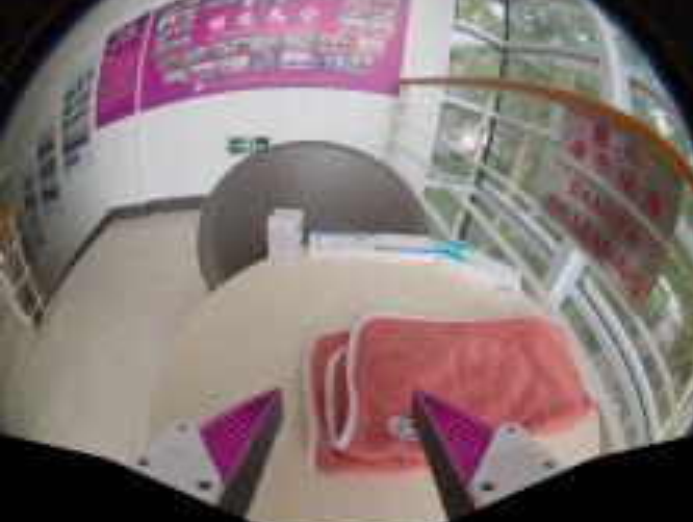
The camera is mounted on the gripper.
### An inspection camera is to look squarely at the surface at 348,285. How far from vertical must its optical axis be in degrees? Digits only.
0

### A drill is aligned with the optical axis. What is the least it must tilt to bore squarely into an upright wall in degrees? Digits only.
35

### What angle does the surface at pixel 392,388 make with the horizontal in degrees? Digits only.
3

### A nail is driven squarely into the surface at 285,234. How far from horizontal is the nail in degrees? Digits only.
3

